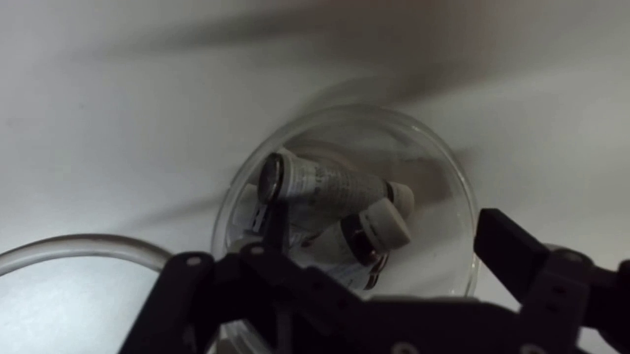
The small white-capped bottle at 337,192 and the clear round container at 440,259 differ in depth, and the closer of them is the small white-capped bottle.
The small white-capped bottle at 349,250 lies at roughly 17 centimeters from the camera.
